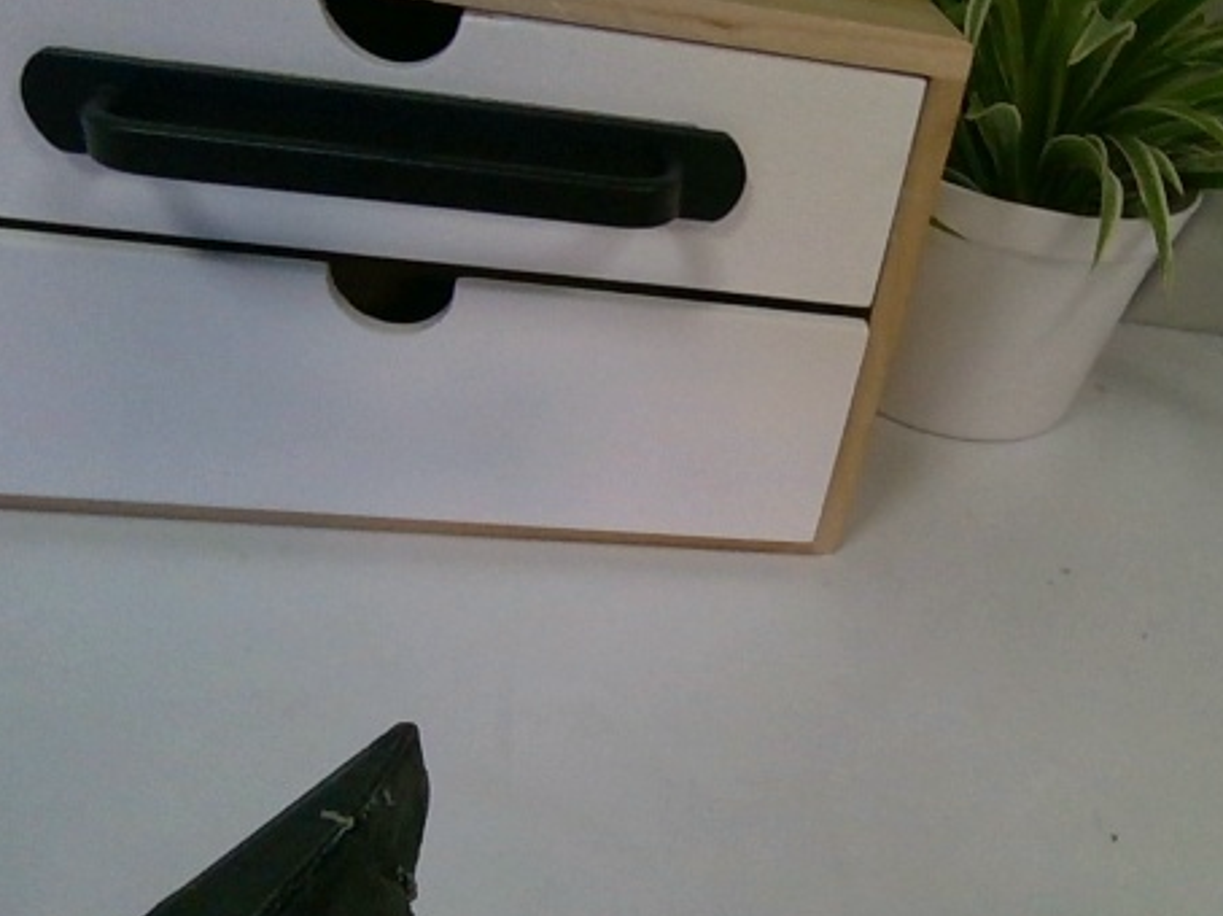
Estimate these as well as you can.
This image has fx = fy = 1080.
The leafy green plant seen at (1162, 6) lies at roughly forty-three centimetres from the camera.
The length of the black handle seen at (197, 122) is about twenty centimetres.
